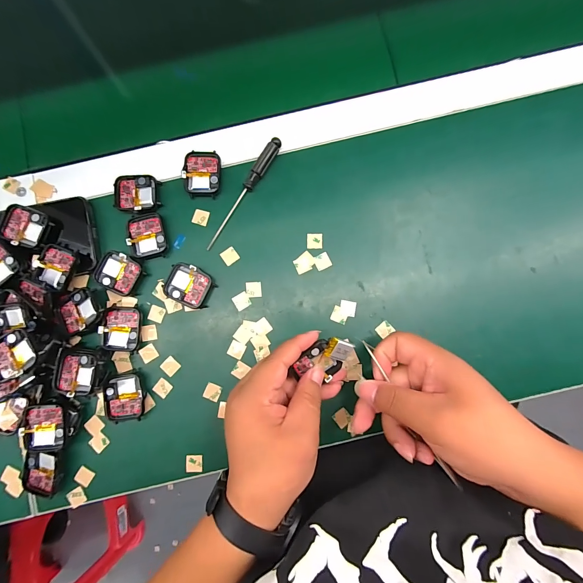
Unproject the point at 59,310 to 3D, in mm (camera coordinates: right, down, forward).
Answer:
(-224, 18, 288)

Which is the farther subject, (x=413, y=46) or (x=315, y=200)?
(x=413, y=46)

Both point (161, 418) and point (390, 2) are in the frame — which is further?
point (390, 2)

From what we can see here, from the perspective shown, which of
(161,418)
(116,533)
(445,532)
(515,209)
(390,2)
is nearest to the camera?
(445,532)

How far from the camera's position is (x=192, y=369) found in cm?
30.1

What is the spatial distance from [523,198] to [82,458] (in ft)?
1.70

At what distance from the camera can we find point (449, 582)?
0.19m

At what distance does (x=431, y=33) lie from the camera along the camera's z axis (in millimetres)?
1695

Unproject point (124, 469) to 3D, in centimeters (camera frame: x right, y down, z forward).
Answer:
(-16.5, 17.5, 29.4)

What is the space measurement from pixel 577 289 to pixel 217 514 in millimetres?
391

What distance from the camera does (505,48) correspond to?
1.56 meters

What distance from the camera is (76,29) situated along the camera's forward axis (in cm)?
57.8

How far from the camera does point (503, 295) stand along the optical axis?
0.31 m

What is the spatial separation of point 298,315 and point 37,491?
297 mm

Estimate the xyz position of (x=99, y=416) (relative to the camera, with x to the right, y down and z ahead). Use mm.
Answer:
(-191, 124, 295)

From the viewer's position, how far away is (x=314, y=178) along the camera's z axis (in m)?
0.32

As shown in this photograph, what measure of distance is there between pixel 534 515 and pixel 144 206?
41.0 cm

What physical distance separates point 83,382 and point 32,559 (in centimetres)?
67.1

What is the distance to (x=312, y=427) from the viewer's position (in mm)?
235

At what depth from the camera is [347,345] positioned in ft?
0.85

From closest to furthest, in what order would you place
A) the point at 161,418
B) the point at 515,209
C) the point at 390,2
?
the point at 161,418
the point at 515,209
the point at 390,2

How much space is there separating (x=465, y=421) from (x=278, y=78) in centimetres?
149.0

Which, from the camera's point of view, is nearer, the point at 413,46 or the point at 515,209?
the point at 515,209
